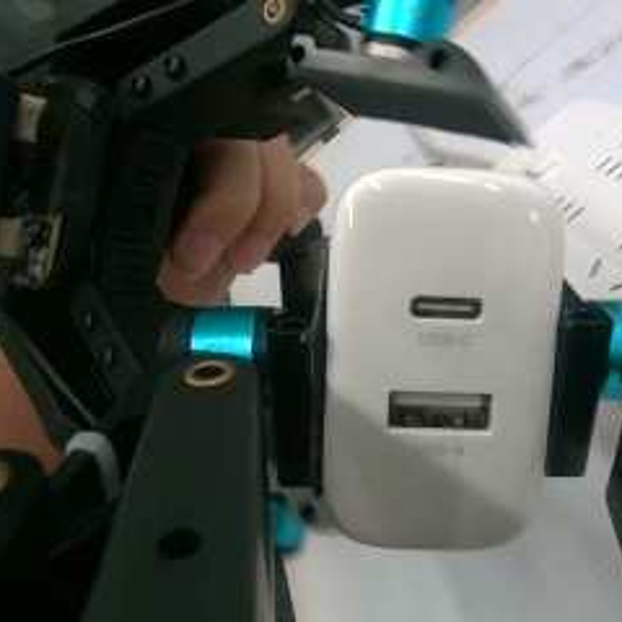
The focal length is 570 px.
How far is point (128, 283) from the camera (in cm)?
13.7
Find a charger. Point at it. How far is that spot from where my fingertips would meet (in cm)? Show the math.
Where the fingertips would meet: pixel (414, 343), depth ≈ 11.2 cm
Charger: pixel (447, 356), depth ≈ 8.3 cm
Ahead = object depth − fingertip depth = 8.3 − 11.2 = -2.9 cm
Right of the fingertips ≈ 0.3 cm
Down from the fingertips ≈ 0.0 cm
Straight-line distance = √(ahead² + right² + down²) = √((-2.9)² + 0.3² + 0.0²) = 2.9 cm
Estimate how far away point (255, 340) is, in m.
0.085
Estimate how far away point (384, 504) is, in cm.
8.6
